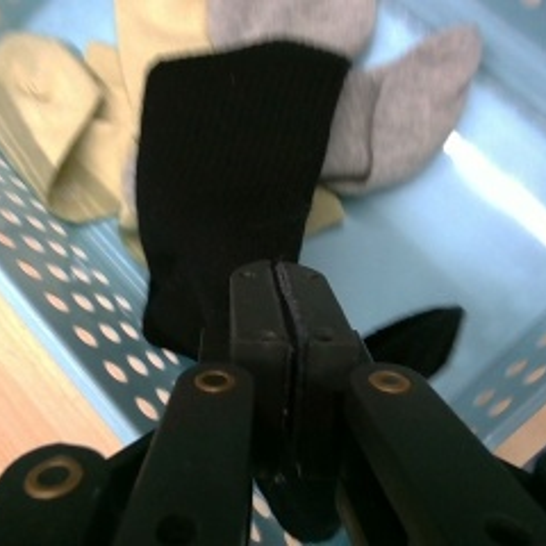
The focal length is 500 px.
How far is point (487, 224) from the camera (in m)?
0.197
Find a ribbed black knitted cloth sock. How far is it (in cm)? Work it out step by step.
Pixel: (240, 105)
Opposite edges: (137, 171), (306, 216)
Span in the image = sqrt((306 - 137)^2 + (216 - 171)^2) = 175 px
Physical span ≈ 6.7 cm
Distance = focal length * physical span / span in the image = 500 * 6.7 / 175 = 19.1 cm
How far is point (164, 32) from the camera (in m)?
0.230
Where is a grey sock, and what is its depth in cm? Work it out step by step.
Pixel: (324, 23)
Opposite edges: (208, 29), (371, 29)
Span in the image = 371 - 208 = 163 px
Physical span ≈ 7.1 cm
Distance = focal length * physical span / span in the image = 500 * 7.1 / 163 = 21.8 cm
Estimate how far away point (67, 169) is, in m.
0.231
